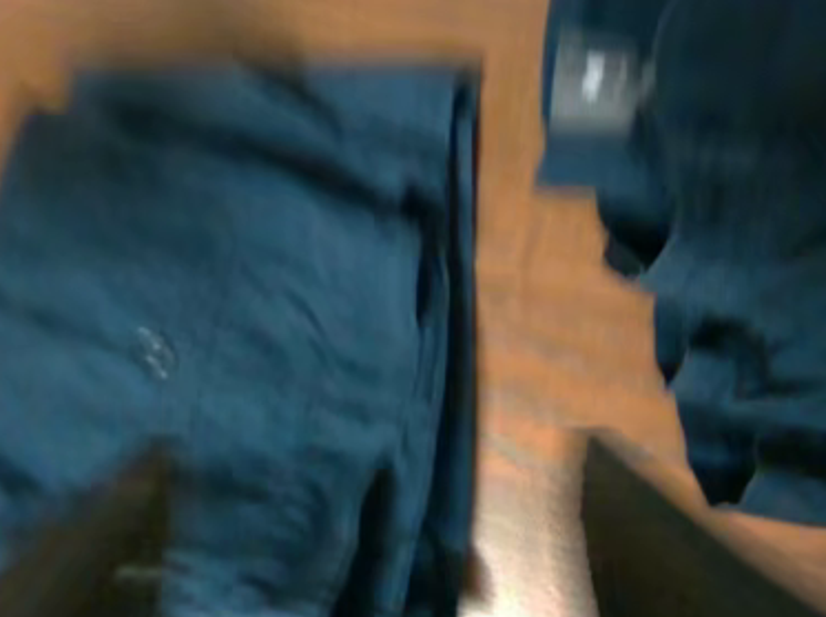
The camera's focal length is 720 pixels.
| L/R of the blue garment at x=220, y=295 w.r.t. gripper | Left |
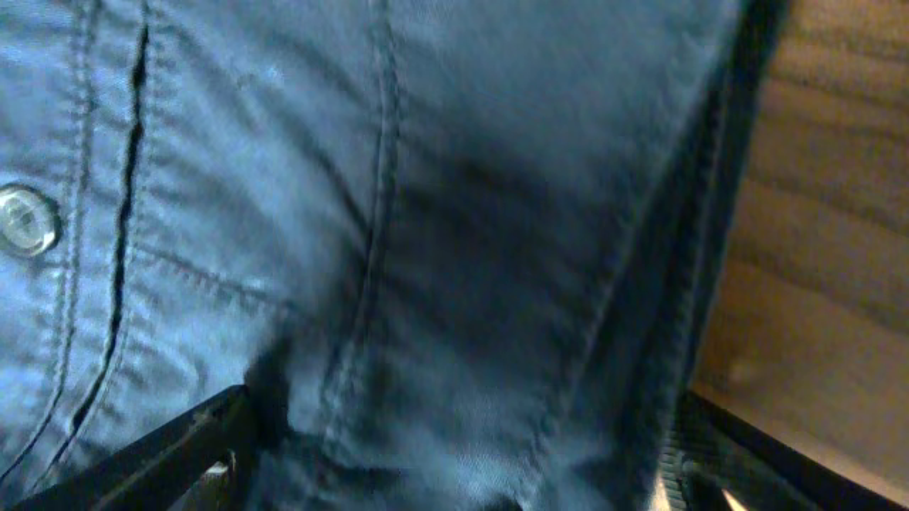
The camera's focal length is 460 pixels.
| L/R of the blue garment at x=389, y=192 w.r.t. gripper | Left |
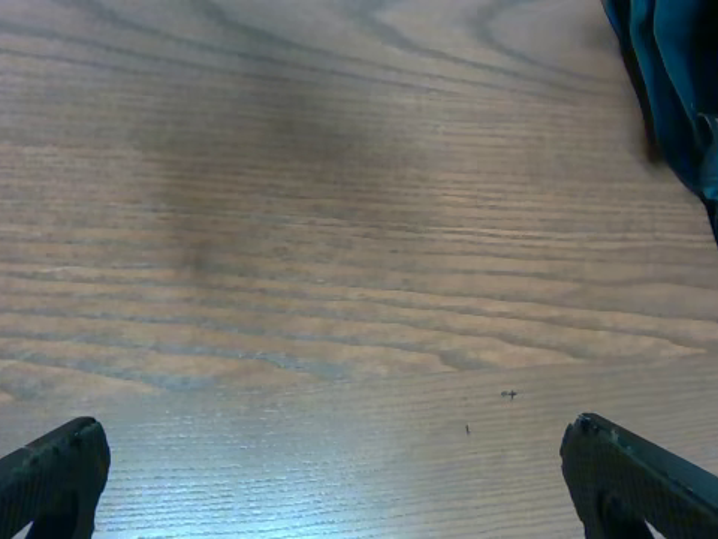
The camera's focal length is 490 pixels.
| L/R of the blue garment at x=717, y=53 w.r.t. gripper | Right |
